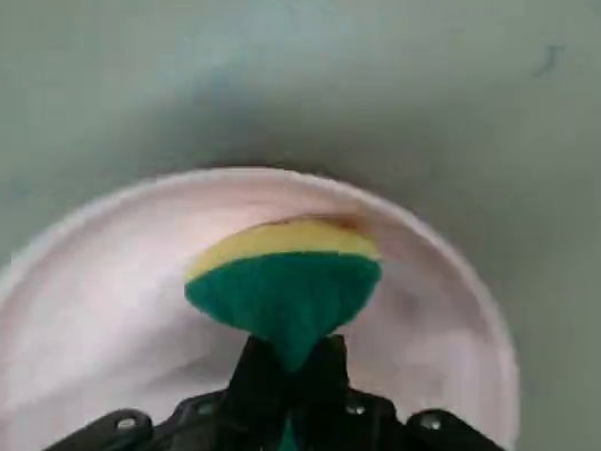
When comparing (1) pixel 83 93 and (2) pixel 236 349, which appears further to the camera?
(2) pixel 236 349

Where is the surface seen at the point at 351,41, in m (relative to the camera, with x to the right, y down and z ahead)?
(0.018, -0.065, 0.154)

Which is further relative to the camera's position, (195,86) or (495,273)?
(495,273)

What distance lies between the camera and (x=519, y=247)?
0.174m

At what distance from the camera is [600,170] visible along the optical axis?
0.549 feet

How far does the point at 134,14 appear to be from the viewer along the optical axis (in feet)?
0.491

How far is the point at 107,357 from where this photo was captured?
0.173 metres

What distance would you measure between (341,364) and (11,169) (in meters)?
0.134

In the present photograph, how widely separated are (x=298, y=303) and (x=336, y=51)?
0.291 feet

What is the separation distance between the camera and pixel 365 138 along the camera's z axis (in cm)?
16.2

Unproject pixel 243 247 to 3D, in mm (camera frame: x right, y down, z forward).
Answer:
(-19, 7, 152)

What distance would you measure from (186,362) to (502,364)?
0.121 metres

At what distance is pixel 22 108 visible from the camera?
0.156m

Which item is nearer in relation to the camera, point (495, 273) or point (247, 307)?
point (247, 307)

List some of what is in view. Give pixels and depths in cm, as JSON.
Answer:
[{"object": "pink plate", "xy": [93, 308], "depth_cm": 16.6}, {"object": "sponge", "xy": [285, 283], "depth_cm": 14.3}]

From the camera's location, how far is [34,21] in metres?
0.150

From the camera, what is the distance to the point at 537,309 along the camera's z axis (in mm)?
181

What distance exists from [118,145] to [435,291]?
0.418ft
